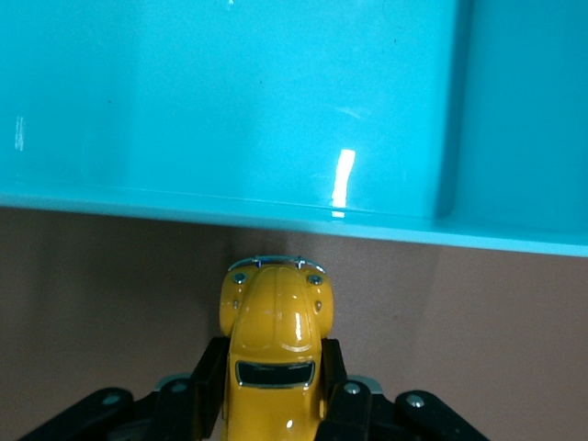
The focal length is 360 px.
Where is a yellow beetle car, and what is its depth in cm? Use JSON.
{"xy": [277, 298], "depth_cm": 13.6}
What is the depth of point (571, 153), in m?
0.147
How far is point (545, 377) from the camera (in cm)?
23.6
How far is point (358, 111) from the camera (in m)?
0.211
